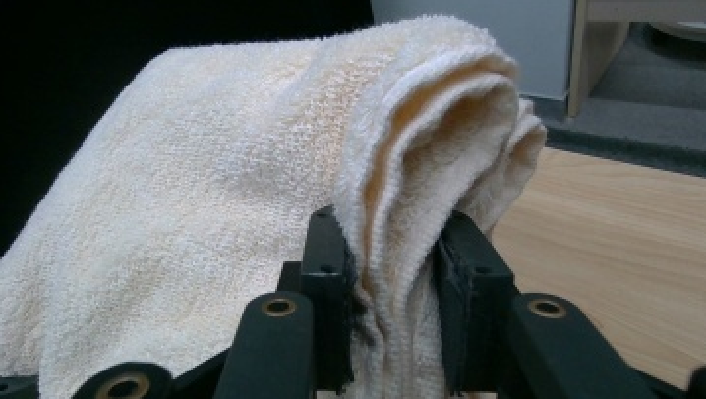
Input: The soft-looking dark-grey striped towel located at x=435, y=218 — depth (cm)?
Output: No soft-looking dark-grey striped towel in view, so I can't say.
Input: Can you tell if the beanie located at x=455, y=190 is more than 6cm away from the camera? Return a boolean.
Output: I can't spot any beanie.
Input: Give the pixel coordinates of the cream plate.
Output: I can't answer that: there isn't a cream plate in the photo.
